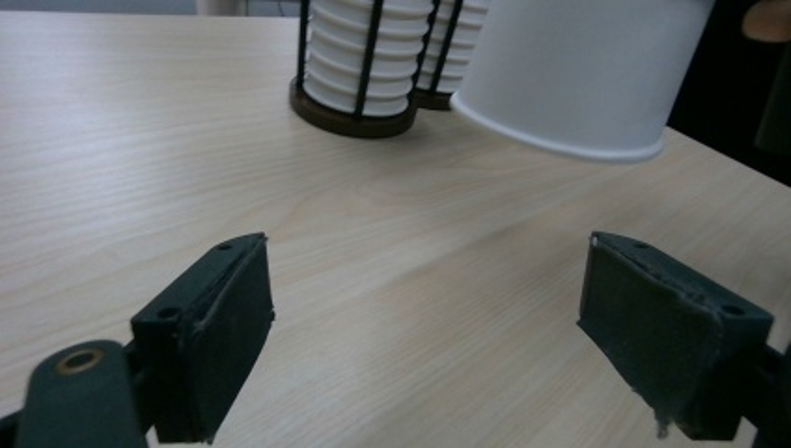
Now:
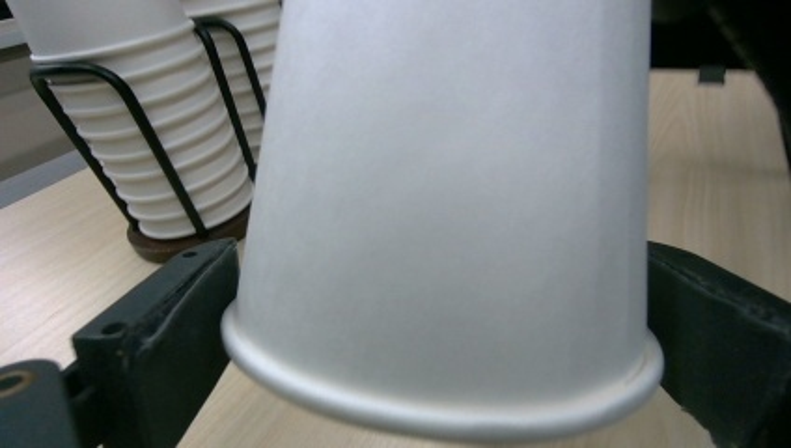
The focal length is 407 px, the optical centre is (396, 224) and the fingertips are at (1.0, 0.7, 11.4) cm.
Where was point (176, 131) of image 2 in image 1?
[392, 21]
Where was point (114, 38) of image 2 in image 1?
out of view
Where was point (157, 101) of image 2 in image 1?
out of view
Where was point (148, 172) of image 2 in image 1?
[351, 43]
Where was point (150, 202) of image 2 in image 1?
[334, 68]
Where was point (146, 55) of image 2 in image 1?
out of view
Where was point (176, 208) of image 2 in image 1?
[352, 84]
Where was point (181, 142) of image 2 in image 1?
[391, 32]
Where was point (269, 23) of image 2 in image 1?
out of view
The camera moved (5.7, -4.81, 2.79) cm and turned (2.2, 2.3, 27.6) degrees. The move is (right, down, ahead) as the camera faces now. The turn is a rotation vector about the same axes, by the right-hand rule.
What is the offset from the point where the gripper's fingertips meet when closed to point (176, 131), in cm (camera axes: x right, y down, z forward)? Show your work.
Match in image 1: (392, 21)
Lens distortion: small
Without the rotation = (392, 21) rotated by (-2.2, -2.3, -27.6) degrees = (288, 67)
Shift in x = 288 - 176 = 112 px
Pixels from centre = 288 - 396 = -108 px
Depth = (focal length * move right - pixels from centre * move ahead) / shift = (407 * 5.7 - (-108) * 2.79) / 112 = (2319.9 - (-301.32)) / 112 = 2621.22 / 112 = 23.4 cm
Right of the camera ~ -12.8 cm
Down from the camera ~ -5.4 cm
From the fingertips = (right, down, depth) - fingertips = (-12.8, -5.4, 23.4) - (1.0, 0.7, 11.4) = (-13.8, -6.1, 12.0) cm
Is that point where the fingertips would close? no
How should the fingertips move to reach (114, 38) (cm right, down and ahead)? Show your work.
Match in image 1: out of view, so can't triangulate
Depth ~ 20.1 cm
Right of the camera ~ -14.1 cm
Down from the camera ~ -9.3 cm
From the fingertips = (right, down, depth) - fingertips = (-14.1, -9.3, 20.1) - (1.0, 0.7, 11.4) = (-15.1, -10.0, 8.7) cm
Is that point where the fingertips would close? no
